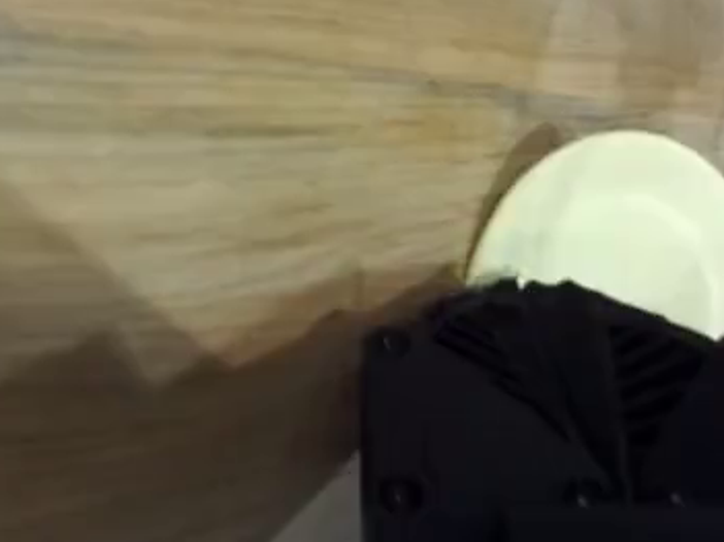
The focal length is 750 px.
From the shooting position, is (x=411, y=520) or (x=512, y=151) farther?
(x=512, y=151)

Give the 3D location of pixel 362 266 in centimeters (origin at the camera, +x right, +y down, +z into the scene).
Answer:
(0.0, -0.1, 16.8)

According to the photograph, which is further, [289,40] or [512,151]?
[512,151]

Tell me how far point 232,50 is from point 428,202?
0.071m

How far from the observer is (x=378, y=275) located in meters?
0.174

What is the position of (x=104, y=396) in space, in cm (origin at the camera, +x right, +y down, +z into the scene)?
(-4.1, 2.0, 12.0)

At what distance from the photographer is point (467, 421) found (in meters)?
0.122

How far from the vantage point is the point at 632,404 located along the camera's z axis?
0.412 feet

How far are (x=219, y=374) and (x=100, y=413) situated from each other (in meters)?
0.025

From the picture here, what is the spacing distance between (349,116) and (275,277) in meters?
0.039

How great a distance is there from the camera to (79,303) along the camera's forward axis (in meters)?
0.114

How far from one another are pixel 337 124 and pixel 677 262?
0.444 feet

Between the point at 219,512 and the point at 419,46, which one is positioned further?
the point at 419,46

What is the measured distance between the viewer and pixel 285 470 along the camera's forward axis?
6.19 inches

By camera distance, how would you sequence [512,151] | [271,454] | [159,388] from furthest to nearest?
[512,151], [271,454], [159,388]

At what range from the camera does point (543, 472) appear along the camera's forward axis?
11.2cm

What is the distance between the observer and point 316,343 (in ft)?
0.523

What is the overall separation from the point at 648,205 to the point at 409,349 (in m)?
0.124

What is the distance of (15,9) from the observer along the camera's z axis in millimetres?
101

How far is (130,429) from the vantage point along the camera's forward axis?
12.5 cm

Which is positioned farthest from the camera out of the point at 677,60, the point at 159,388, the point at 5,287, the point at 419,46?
the point at 677,60

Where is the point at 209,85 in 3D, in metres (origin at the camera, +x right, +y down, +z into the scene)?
(-0.026, -0.032, 0.128)

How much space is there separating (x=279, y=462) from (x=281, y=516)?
0.012 metres
